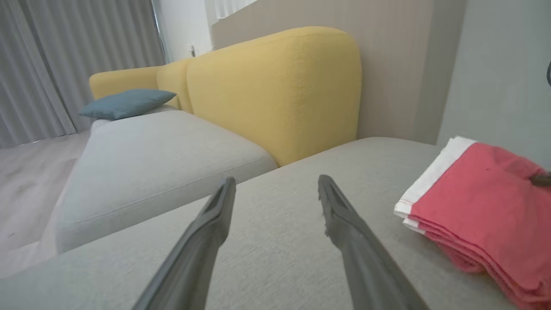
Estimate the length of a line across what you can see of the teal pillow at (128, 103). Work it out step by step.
Actual size ≈ 67.2 cm
Opposite edges: (79, 113), (176, 94)
Apparent size = √((176 - 79)² + (113 - 94)²) = 99 px
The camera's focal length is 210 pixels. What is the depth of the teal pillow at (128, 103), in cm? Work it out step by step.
Depth = focal length × actual size / apparent size = 210 × 67.2 / 99 = 142.5 cm
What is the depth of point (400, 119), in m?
0.66
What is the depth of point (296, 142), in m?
0.64
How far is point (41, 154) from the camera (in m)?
1.98
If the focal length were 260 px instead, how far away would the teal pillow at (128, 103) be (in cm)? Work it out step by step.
Depth = focal length × actual size / apparent size = 260 × 67.2 / 99 = 176.5 cm
